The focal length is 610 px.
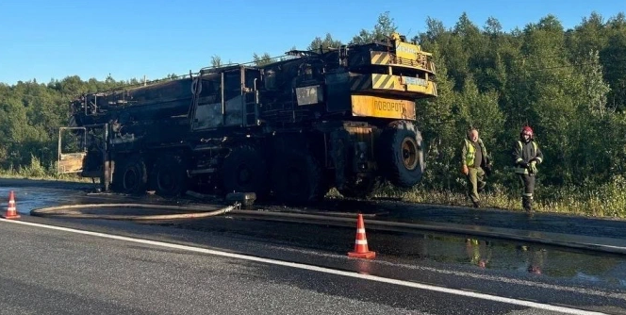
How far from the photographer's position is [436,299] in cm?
516

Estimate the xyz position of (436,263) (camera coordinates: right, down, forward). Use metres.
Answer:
(1.31, 1.13, 6.61)

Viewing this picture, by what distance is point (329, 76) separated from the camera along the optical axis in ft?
40.8

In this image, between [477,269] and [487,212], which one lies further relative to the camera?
[487,212]

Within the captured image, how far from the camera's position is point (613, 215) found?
10.8 metres

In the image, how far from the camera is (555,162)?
1785cm

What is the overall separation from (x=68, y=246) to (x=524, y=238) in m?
5.86

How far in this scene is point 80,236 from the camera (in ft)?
28.8

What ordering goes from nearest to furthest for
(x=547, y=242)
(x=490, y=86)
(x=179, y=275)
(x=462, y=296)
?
(x=462, y=296)
(x=179, y=275)
(x=547, y=242)
(x=490, y=86)

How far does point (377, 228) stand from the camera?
914 cm

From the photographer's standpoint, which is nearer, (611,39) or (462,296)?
(462,296)

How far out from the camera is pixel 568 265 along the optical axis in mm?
6410

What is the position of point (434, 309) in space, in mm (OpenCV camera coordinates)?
(944, 1192, 4867)

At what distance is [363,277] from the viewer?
19.7ft

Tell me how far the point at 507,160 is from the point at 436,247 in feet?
37.3

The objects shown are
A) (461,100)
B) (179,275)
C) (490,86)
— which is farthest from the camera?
(490,86)

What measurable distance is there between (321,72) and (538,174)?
8.02 m

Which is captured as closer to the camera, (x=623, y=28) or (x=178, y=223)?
(x=178, y=223)

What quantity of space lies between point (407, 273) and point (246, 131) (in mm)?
8526

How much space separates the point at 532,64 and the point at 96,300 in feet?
128

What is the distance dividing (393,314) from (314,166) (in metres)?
7.90

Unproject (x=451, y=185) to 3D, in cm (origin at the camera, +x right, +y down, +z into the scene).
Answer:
(355, 72, 1610)

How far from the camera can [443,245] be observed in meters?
7.70
